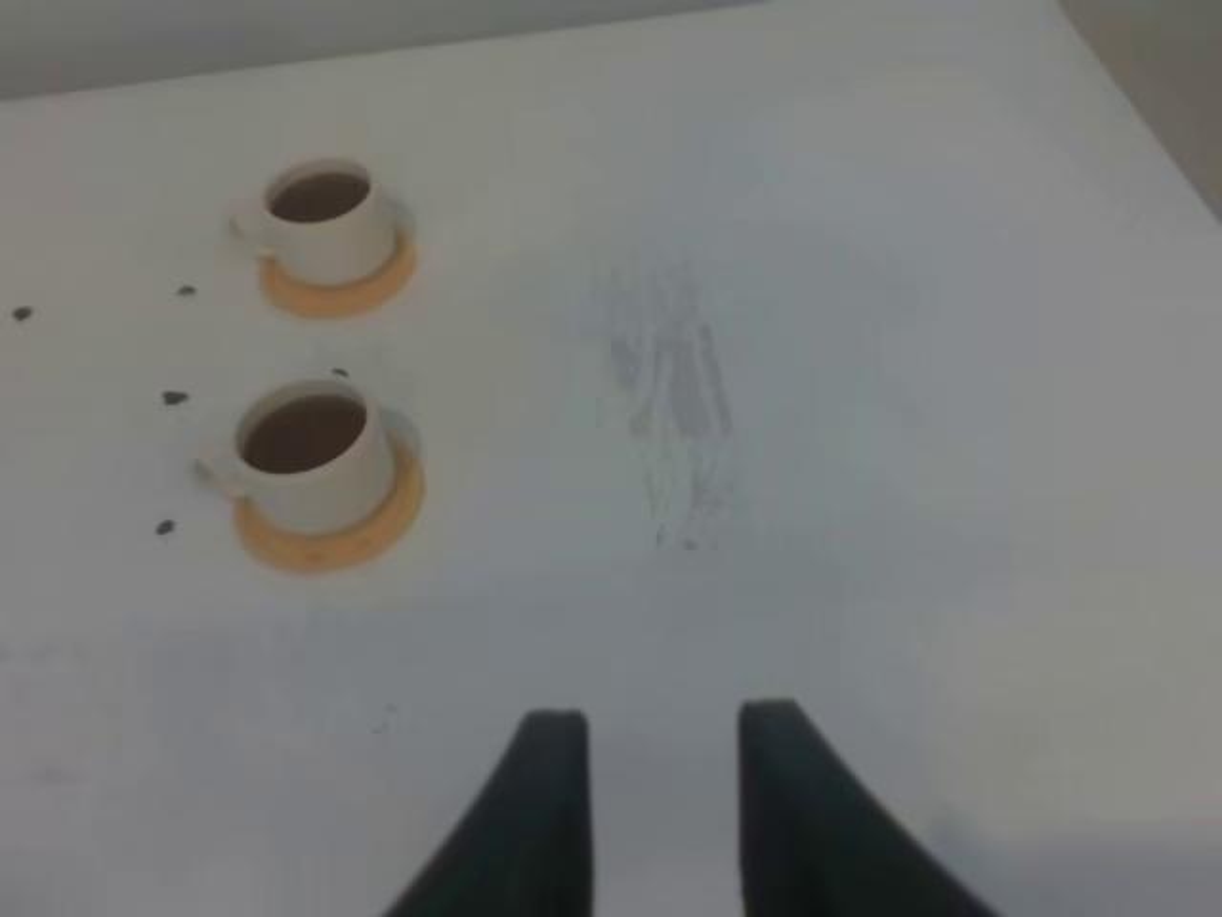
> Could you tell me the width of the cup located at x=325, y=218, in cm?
5 cm
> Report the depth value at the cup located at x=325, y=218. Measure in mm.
It's roughly 518 mm from the lens.
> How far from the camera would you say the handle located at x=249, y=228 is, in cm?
That's 51 cm.
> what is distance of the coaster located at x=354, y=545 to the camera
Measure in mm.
Its depth is about 422 mm.
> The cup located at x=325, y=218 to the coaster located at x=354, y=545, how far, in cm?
I'd say 17 cm.
